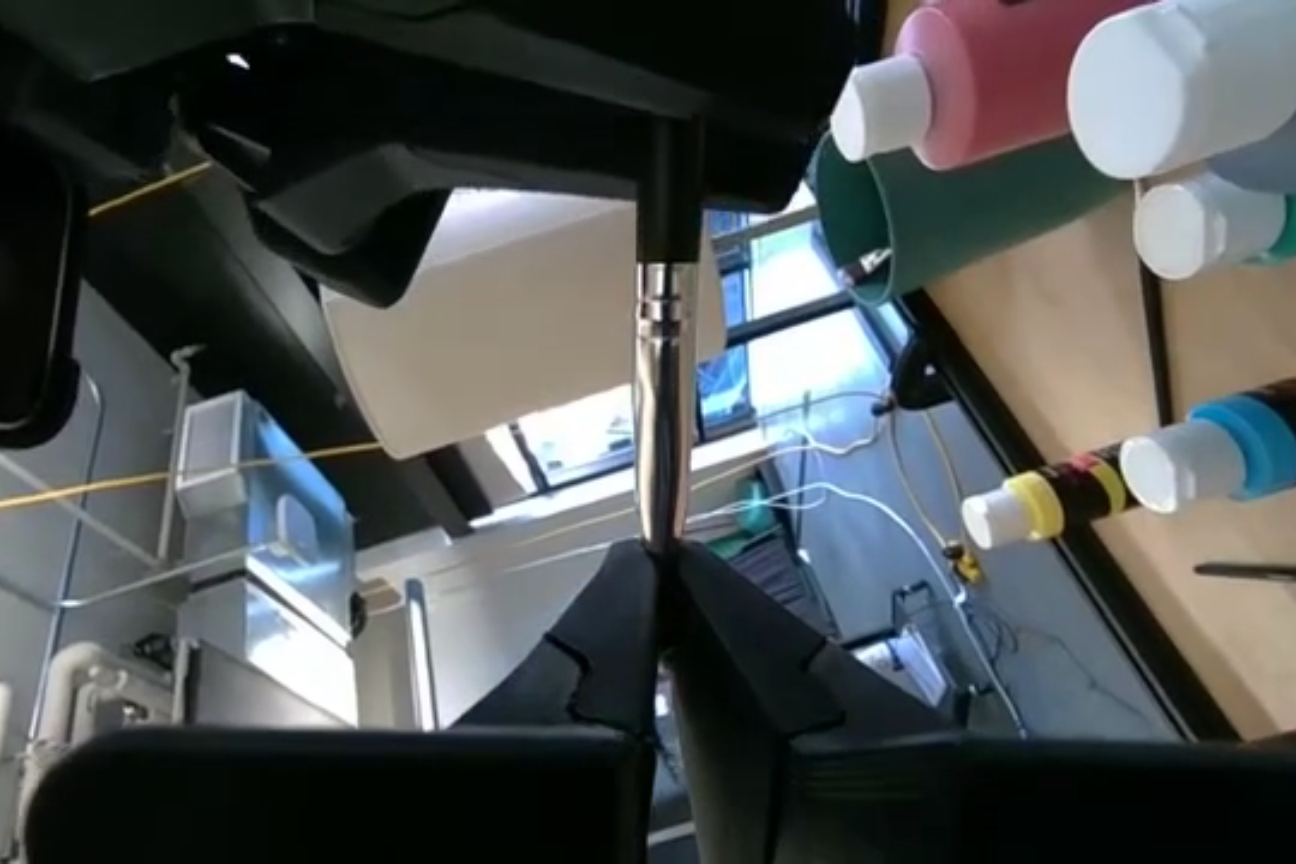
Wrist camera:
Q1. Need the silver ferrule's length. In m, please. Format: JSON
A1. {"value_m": 0.036}

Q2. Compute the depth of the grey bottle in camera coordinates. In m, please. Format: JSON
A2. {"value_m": 0.135}

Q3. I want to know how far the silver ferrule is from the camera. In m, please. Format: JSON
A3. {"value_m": 0.092}

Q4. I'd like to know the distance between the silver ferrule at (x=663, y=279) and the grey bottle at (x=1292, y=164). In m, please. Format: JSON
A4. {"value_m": 0.126}

